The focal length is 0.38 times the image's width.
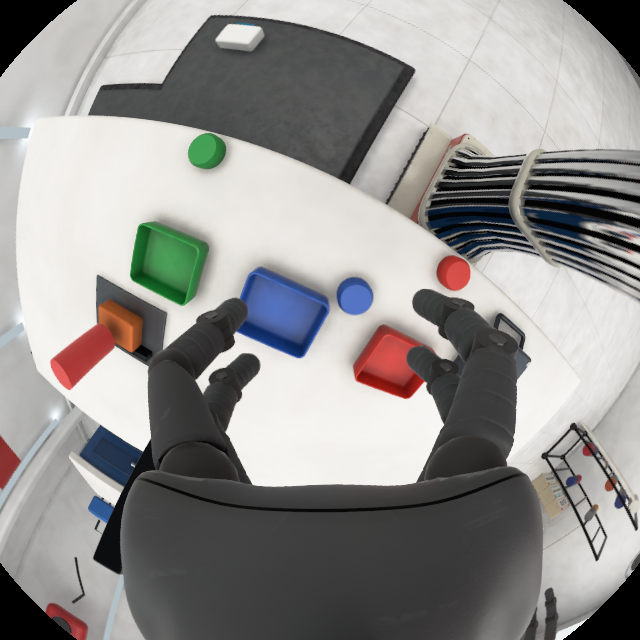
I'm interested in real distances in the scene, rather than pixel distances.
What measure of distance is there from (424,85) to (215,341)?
1.330 meters

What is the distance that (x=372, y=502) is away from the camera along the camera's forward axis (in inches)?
1.09

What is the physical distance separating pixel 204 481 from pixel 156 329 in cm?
40.5

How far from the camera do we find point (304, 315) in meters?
0.337

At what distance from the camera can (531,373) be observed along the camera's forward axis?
396 mm

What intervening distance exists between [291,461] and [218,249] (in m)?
0.479

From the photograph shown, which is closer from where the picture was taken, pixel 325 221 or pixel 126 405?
pixel 325 221

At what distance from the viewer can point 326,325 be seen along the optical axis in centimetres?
34.7

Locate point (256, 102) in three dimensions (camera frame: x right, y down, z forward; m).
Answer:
(-0.254, -0.872, 0.669)

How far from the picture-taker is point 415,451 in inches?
19.27

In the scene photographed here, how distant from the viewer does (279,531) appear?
0.023 meters

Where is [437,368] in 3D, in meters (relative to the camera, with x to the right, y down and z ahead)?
(0.062, 0.026, 0.116)

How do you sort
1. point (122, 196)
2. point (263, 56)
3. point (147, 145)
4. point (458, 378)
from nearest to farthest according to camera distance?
point (458, 378) < point (147, 145) < point (122, 196) < point (263, 56)

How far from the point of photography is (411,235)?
289 mm

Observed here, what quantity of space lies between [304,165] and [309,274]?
0.469 feet

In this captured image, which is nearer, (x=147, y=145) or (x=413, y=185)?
(x=147, y=145)

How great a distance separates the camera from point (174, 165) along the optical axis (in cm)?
24.4

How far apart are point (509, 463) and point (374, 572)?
11.748 ft

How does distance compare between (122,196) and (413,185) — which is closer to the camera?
(122,196)

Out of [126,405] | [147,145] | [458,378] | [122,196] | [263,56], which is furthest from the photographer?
[263,56]

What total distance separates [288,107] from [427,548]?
109.9cm

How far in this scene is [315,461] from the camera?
49.9 centimetres

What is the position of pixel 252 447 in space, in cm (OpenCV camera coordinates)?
(-15.2, 28.8, 48.1)
